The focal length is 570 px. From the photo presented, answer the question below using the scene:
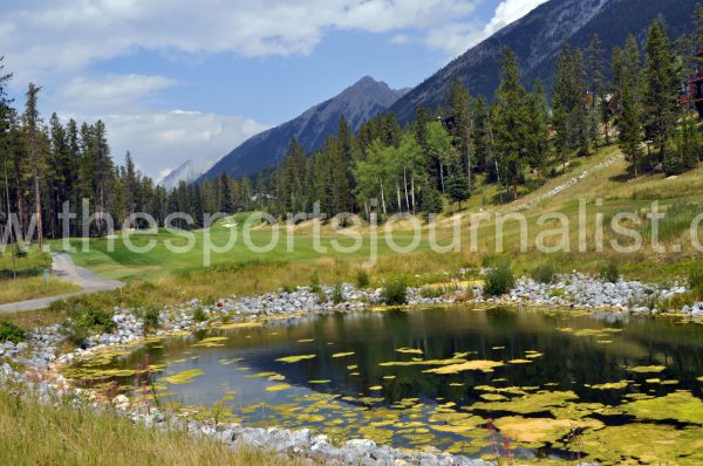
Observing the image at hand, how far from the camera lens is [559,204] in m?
54.1

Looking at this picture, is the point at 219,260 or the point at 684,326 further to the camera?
the point at 219,260

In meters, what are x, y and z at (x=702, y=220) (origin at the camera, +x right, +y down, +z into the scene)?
(17.21, -0.60, 28.09)

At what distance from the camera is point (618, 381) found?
12.9 meters

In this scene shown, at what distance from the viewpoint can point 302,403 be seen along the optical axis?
1279 centimetres

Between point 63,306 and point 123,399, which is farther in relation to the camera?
point 63,306

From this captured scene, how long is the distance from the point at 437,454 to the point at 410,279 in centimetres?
2427

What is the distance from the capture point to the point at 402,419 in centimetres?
1114

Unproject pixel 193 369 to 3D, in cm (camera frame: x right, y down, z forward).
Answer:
(-464, 402, 1688)

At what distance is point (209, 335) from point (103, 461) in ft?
60.7

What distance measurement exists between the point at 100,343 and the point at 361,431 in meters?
15.6

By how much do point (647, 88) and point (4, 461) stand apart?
74.4 metres

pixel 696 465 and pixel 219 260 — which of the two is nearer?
pixel 696 465

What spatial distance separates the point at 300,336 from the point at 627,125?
56.1m

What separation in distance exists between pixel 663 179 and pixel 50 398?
193 ft

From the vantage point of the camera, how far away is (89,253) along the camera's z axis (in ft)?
159

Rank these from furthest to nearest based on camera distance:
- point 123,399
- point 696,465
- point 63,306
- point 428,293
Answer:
point 428,293
point 63,306
point 123,399
point 696,465

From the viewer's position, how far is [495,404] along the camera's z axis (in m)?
11.7

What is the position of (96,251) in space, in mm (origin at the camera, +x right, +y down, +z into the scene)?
(-22192, 1581, 49875)

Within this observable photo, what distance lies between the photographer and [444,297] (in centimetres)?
2856

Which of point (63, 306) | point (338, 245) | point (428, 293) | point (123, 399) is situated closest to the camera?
point (123, 399)

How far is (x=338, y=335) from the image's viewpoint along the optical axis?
21.5 m

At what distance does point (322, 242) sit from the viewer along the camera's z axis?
2074 inches
